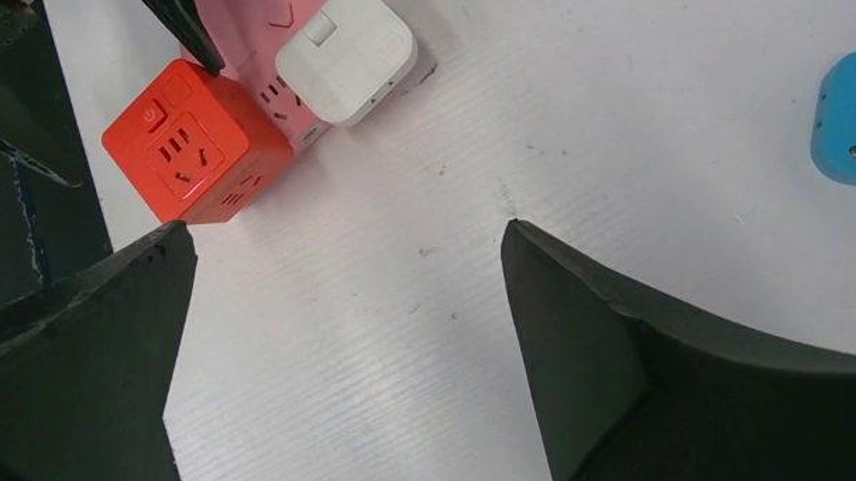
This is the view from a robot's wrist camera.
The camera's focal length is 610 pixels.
### Which would be closer to the fingertips, the white plug or the pink power strip?
white plug

### Would you say the red cube socket is left or right of the gripper?
left

### With 0.047 m more along my pointing direction, would I still be short of the red cube socket?
Yep

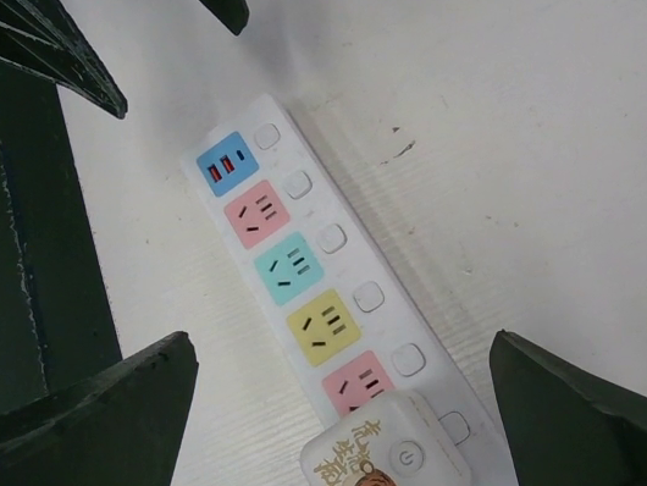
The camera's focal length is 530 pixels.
### With 0.1 m more along my pointing direction, would I still be short of the power strip @ <364, 349>?
Nope

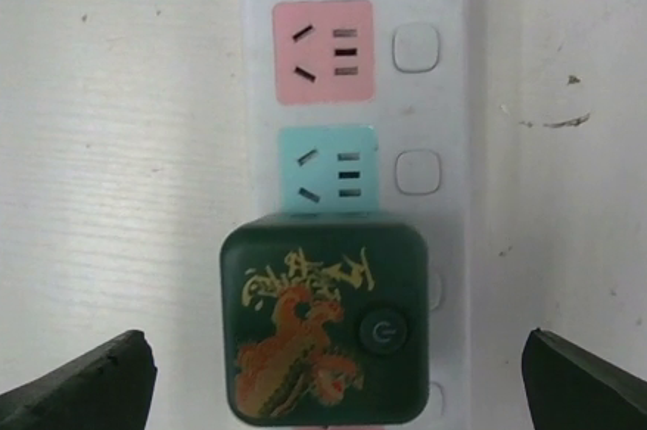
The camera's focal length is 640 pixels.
### With 0.037 m more along my pointing direction, would I still be short of the dark green cube plug?
Nope

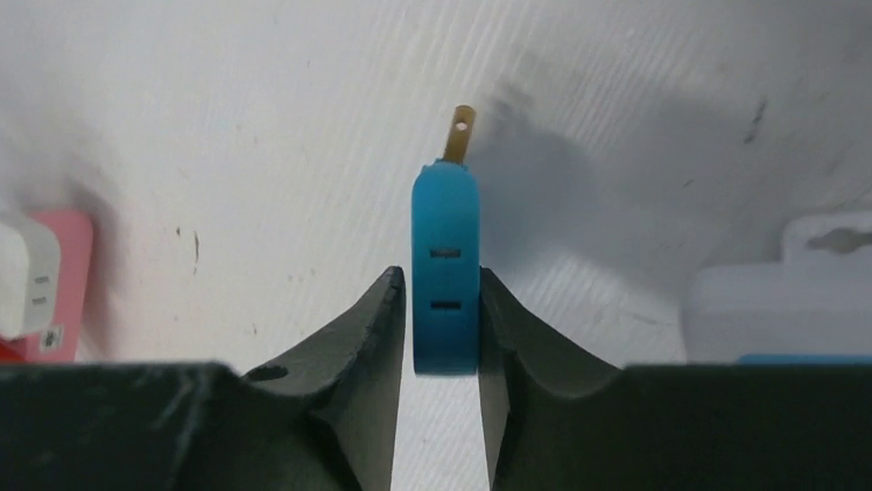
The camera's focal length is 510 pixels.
### With 0.2 m more along my pointing direction, would I still be short of the white plug?
Nope

